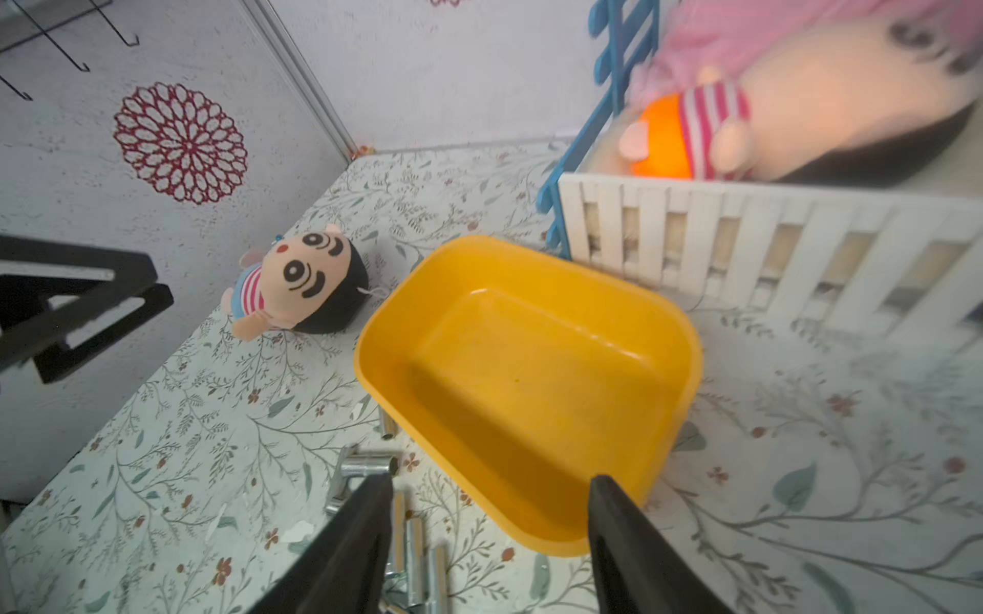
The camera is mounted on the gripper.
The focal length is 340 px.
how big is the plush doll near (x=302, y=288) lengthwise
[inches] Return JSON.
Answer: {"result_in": 7.3}
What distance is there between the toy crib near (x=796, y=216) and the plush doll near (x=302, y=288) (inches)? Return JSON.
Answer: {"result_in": 16.0}
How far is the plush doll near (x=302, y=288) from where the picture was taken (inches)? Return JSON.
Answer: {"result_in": 14.0}
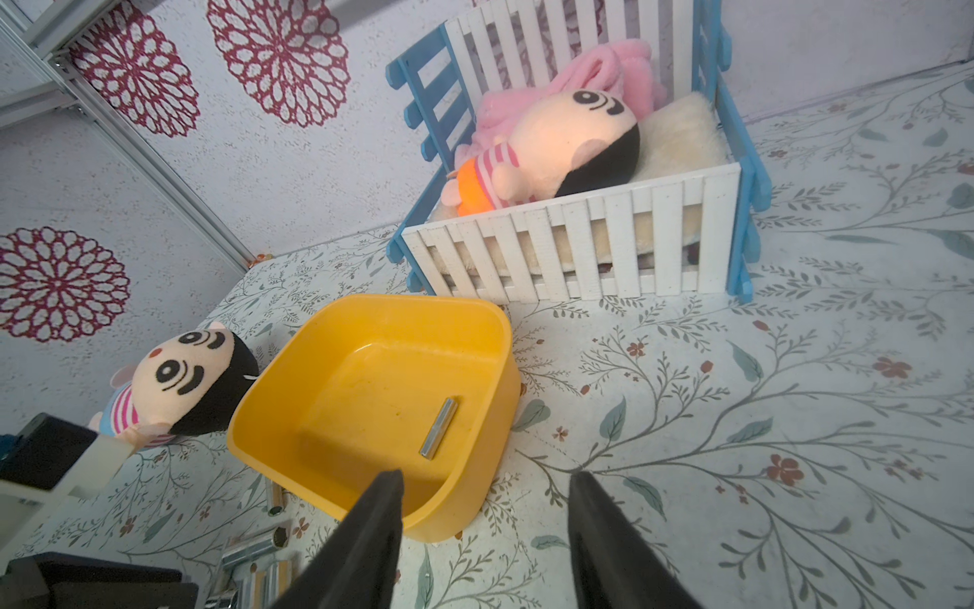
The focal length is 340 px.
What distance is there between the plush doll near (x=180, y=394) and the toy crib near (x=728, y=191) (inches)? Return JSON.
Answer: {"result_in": 20.1}
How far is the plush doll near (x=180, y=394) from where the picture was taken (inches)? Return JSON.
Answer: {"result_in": 13.7}
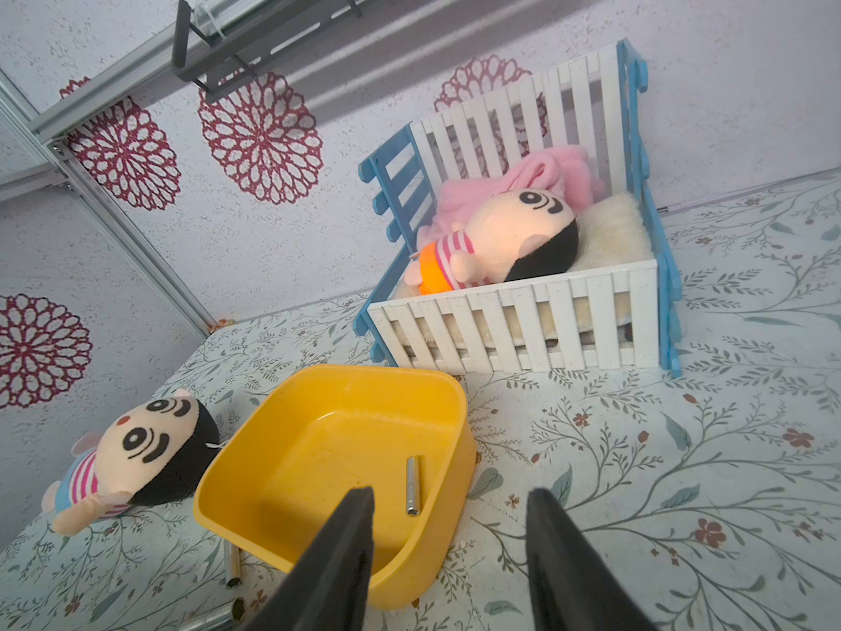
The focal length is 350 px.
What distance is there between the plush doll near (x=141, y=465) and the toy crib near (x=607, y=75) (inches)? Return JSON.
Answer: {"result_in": 25.8}
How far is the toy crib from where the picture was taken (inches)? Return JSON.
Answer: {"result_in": 16.5}
